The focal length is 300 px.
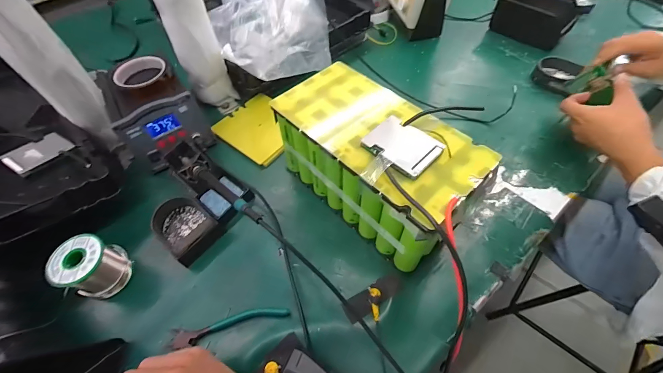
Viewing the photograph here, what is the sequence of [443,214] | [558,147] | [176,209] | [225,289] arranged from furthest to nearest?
1. [558,147]
2. [176,209]
3. [225,289]
4. [443,214]

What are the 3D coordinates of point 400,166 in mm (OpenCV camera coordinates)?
(76, -22, 337)

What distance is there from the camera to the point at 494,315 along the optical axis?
3.300ft

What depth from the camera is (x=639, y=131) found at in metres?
0.437

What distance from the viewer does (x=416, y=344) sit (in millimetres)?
368

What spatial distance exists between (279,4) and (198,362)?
55.7cm

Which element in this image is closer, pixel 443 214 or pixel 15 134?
pixel 443 214

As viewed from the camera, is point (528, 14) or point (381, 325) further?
point (528, 14)

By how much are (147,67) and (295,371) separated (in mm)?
540

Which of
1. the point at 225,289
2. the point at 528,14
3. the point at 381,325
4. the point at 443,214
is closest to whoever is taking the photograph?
the point at 443,214

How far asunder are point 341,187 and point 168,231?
0.919 feet

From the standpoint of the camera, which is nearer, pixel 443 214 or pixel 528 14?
pixel 443 214

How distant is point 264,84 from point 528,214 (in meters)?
0.514

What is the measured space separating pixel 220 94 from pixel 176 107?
0.121 meters

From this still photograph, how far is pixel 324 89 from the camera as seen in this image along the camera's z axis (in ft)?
1.423

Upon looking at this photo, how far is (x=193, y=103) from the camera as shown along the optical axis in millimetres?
510

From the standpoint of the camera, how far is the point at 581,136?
488mm

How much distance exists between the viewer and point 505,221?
461mm

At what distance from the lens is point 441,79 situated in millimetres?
663

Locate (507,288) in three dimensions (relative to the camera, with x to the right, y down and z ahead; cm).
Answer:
(61.6, 35.8, 106.3)

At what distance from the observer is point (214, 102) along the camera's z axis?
2.002 ft

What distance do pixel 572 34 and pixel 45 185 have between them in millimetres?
1115

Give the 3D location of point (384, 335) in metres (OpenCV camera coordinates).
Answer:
(0.066, 0.183, 0.373)
